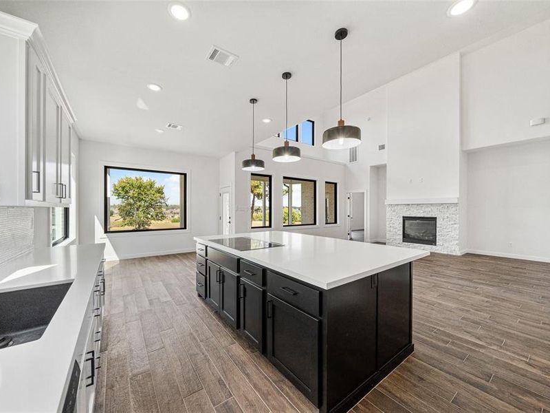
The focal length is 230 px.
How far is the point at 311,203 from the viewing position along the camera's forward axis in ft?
28.6

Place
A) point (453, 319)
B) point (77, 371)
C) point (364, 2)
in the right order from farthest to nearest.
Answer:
point (453, 319), point (364, 2), point (77, 371)

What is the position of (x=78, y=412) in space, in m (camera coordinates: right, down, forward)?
(-0.76, 0.79, 0.87)

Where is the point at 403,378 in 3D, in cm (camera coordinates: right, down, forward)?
(98, 131, 184)

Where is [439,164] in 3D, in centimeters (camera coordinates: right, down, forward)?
(422, -107, 622)

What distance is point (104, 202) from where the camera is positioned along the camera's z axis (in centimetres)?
547

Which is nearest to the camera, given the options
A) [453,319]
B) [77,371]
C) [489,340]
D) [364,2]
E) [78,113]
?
[77,371]

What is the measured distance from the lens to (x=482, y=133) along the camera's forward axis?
5742 mm

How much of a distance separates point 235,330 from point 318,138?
9.34 meters

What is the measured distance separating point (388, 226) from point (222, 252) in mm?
6238

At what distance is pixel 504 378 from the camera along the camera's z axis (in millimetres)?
1841

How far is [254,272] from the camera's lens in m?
2.00

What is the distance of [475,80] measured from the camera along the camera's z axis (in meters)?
5.82

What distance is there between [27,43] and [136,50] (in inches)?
43.0

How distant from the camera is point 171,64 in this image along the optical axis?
2521 millimetres

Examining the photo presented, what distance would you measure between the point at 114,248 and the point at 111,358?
4.36 m

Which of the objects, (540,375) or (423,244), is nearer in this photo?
(540,375)

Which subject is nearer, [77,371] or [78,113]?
[77,371]

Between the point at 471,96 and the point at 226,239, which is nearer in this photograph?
the point at 226,239

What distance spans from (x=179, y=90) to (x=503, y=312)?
4895 mm

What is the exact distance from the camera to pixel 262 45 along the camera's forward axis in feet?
7.52

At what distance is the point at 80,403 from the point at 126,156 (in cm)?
592

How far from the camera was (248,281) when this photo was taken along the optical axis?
2107 mm
